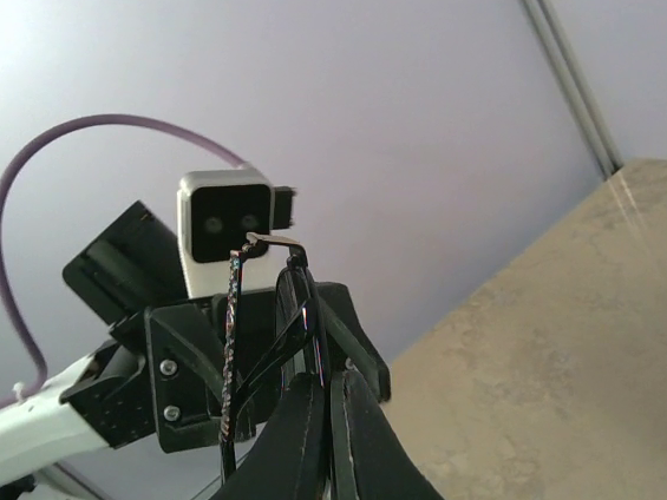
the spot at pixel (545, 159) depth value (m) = 0.80
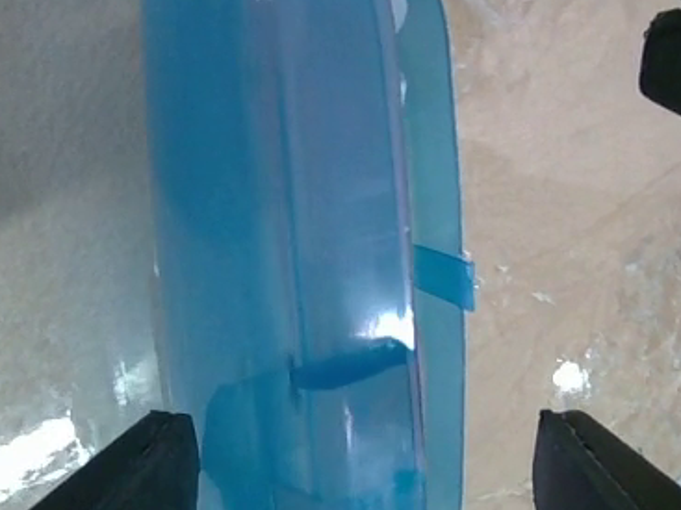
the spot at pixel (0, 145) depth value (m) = 0.13
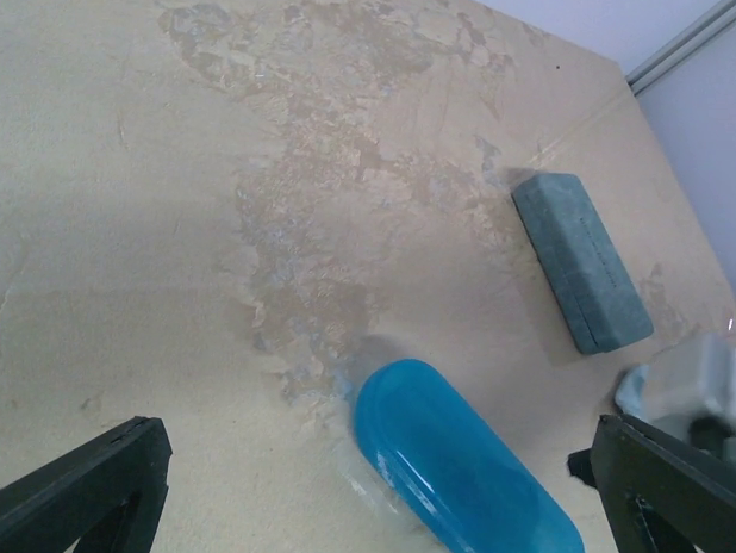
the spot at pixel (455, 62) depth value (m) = 0.47
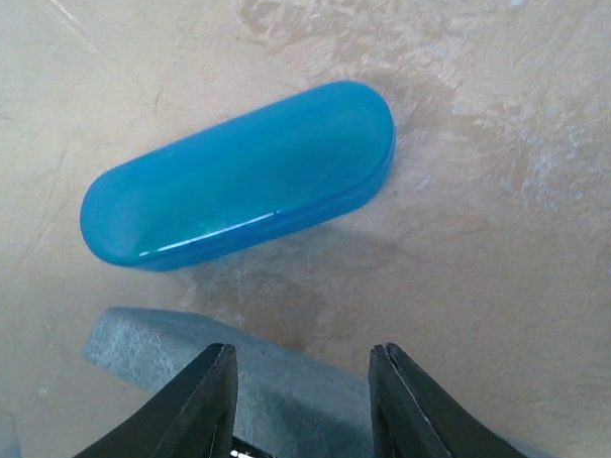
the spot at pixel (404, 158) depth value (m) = 0.20
